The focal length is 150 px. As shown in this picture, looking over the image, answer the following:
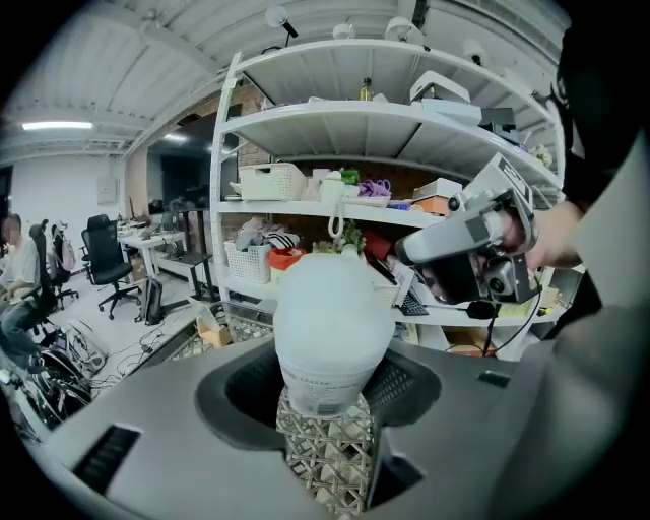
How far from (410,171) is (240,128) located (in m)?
1.163

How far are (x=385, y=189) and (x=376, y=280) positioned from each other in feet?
1.316

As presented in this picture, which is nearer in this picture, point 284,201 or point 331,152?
point 284,201

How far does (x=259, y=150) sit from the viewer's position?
117.6 centimetres

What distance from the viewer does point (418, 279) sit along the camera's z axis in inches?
29.13

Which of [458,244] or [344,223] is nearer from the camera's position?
[458,244]

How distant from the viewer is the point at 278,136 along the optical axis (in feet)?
2.366

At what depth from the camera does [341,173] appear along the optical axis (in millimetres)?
676

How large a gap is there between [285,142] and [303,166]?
13.18 inches

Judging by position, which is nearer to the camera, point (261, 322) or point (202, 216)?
point (261, 322)

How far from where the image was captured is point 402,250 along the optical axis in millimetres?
115

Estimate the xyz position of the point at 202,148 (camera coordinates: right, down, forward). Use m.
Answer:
(-0.835, -0.779, 0.763)

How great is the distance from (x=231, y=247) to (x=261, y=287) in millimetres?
269

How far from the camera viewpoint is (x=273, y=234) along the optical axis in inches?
32.37

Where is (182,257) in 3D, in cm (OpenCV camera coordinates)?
(-119.4, -2.2, 104.0)

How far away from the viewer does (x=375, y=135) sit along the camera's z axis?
657 mm

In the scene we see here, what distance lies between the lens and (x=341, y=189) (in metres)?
0.605
